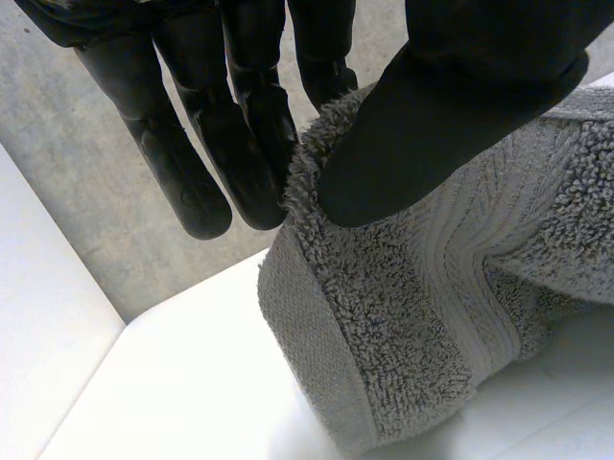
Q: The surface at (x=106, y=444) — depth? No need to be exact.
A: 15 inches.
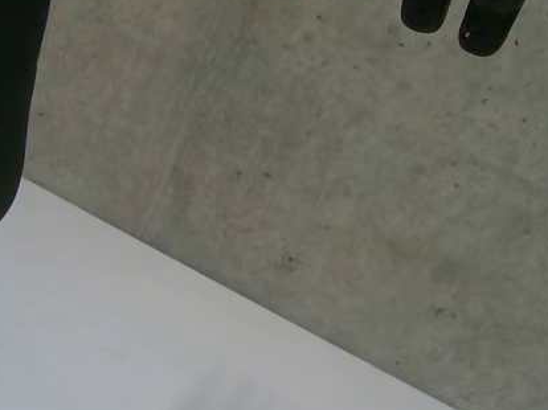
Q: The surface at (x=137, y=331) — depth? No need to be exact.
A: 22 inches.
